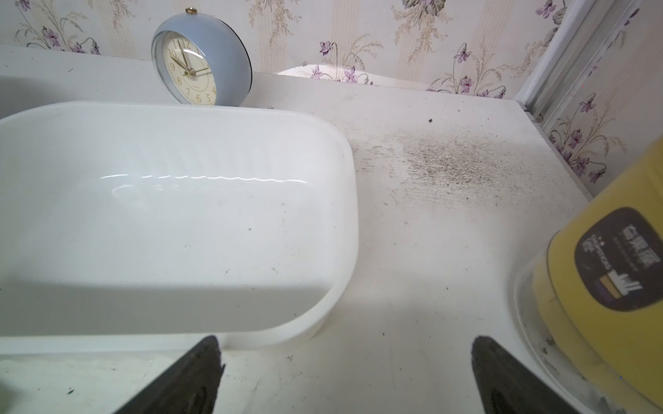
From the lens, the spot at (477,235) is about nine inches away.
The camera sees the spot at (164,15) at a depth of fifteen inches.
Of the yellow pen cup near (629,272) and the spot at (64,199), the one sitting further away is the spot at (64,199).
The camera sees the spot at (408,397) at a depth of six inches.
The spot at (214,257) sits eight inches from the camera.
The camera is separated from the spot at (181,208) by nine inches.
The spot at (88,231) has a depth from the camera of eight inches.
